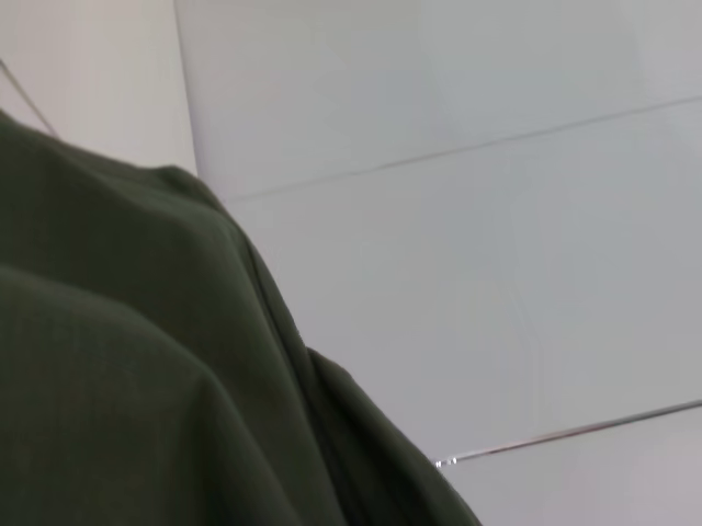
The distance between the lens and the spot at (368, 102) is 87 centimeters.
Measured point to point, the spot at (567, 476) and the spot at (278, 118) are 55 centimeters apart.
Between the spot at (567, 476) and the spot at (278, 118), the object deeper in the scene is the spot at (278, 118).
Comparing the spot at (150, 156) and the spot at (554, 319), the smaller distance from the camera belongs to the spot at (150, 156).
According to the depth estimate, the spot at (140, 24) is 71 centimeters from the camera.
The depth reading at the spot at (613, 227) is 77 centimeters.
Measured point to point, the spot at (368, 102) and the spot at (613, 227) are 34 centimeters apart.
